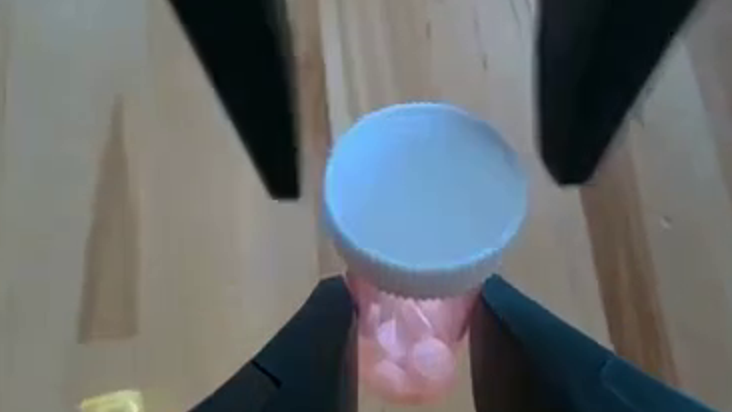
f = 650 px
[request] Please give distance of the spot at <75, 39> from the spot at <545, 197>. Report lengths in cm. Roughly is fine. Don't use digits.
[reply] twenty-four centimetres
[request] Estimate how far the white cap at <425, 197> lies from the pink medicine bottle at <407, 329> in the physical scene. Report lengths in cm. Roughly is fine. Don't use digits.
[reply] three centimetres
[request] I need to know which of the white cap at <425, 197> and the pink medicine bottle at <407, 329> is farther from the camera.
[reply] the pink medicine bottle
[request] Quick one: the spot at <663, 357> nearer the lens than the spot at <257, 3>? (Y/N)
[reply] N
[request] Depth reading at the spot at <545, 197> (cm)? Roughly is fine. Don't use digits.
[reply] twenty-three centimetres
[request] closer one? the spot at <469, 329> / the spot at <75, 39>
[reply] the spot at <469, 329>
